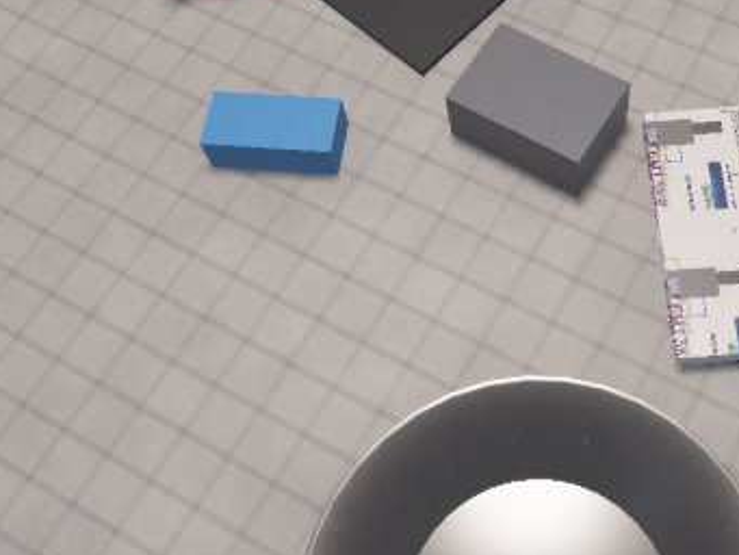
**Report the depth value at pixel (319, 300). (Unit: cm) Return JSON.**
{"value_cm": 62.1}

**Which object, pixel (135, 111) or the block at (538, 109), has more distance to the camera? Return JSON.**
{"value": "pixel (135, 111)"}

**Along the viewing direction, how far away is pixel (601, 504) (cm)? Return JSON.**
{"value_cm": 54.8}

**Which is nearest the camera out of pixel (386, 443) and pixel (226, 196)? Return JSON.**
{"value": "pixel (386, 443)"}

**Checking: how far is pixel (484, 181) from my camera right now (cm)? Return JSON.**
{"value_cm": 63.4}

**Has pixel (284, 155) got more than 90 cm of space between it and the camera? Return JSON.**
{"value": false}

